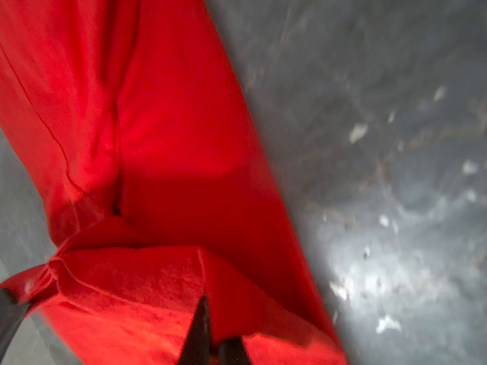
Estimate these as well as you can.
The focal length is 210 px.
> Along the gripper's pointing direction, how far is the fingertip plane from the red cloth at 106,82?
82 mm.
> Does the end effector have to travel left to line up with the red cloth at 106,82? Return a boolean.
True
